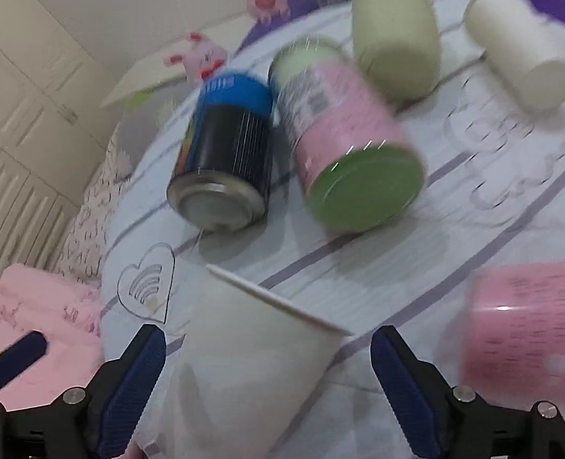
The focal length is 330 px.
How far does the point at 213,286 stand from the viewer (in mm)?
127

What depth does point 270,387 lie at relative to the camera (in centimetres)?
12.2

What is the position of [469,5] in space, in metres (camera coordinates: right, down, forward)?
(0.151, -0.181, 0.181)

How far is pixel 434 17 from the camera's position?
205mm

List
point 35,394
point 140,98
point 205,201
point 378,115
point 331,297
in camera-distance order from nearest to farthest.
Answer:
point 378,115, point 331,297, point 205,201, point 35,394, point 140,98

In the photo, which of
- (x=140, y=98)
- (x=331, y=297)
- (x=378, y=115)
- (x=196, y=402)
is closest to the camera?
(x=196, y=402)

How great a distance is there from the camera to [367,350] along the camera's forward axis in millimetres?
153

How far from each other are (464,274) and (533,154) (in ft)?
0.334

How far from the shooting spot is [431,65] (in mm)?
193

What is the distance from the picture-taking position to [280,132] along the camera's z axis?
262mm

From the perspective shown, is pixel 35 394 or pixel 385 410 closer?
pixel 385 410

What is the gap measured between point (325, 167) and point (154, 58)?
5.321 ft

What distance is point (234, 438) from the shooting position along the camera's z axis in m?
0.122

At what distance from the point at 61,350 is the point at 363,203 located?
0.680 m

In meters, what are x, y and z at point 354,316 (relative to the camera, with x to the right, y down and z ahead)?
(0.038, 0.046, 0.165)

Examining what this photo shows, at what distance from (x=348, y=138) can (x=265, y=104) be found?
11.2 cm

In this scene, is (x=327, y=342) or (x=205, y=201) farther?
(x=205, y=201)

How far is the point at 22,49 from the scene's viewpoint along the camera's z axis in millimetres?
1132

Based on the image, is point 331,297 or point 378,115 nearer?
point 378,115

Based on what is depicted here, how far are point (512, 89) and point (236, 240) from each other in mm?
246

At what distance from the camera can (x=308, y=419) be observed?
0.145 meters

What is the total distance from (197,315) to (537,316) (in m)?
0.131

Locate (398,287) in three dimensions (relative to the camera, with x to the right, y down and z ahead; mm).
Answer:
(62, 30, 163)
